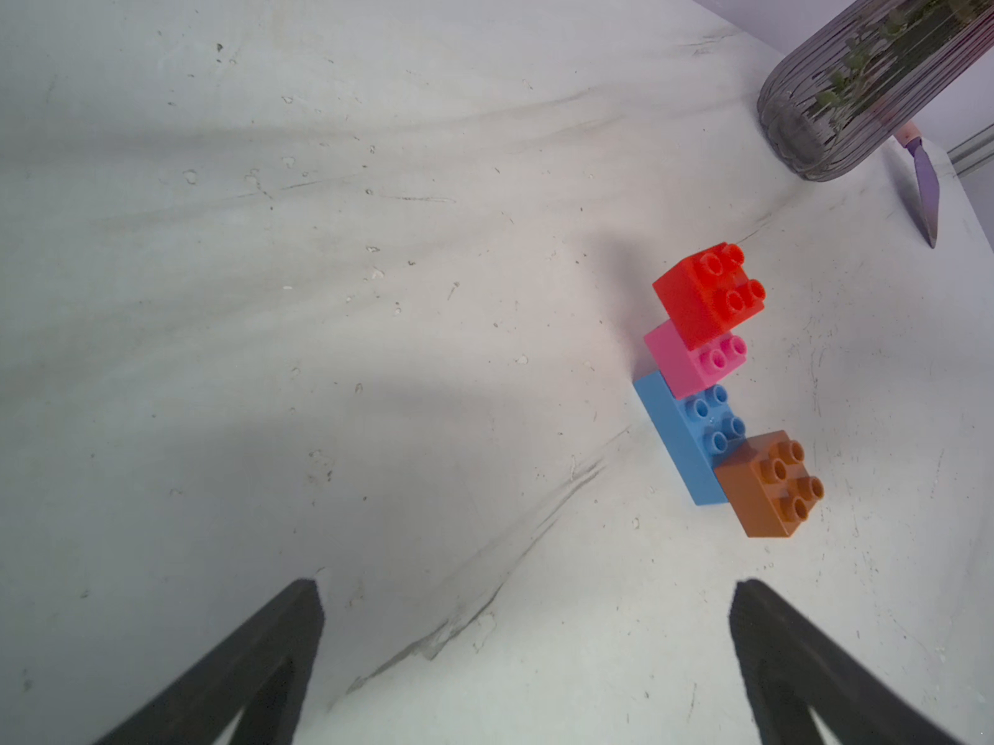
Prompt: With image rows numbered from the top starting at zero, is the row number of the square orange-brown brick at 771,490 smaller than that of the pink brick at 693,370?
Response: no

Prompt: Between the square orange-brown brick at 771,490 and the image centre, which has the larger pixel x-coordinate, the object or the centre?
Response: the object

